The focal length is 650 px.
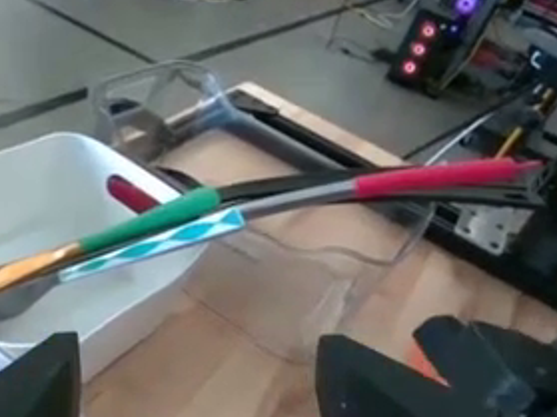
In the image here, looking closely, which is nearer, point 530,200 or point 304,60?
point 530,200

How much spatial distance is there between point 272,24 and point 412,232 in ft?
13.52

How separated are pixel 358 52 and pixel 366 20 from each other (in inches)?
21.38

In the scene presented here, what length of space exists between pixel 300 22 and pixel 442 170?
4.60 metres

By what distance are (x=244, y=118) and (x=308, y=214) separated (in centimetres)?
15.5

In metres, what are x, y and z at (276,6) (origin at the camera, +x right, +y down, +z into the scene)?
(-0.041, -1.503, 5.024)

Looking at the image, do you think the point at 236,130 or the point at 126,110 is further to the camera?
the point at 236,130

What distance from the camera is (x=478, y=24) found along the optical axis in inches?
164.34

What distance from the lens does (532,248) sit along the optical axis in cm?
69.2

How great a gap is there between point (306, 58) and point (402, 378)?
13.972ft

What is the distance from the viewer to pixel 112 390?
37.8cm

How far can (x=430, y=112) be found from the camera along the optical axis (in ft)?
13.88

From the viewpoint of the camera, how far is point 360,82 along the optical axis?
4228 mm

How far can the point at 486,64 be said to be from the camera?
178.02 inches

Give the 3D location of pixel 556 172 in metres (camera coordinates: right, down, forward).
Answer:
(0.243, -0.031, 0.646)

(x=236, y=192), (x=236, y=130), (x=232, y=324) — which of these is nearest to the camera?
(x=232, y=324)

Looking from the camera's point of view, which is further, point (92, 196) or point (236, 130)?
point (236, 130)

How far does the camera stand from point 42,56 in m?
2.87

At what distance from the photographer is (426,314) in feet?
1.96

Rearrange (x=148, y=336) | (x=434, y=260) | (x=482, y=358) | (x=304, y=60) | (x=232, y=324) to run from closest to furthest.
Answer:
1. (x=482, y=358)
2. (x=148, y=336)
3. (x=232, y=324)
4. (x=434, y=260)
5. (x=304, y=60)

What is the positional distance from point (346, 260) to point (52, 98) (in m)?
2.24

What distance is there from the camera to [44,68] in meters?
2.78

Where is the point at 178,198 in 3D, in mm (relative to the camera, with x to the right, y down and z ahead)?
(-66, -7, 424)
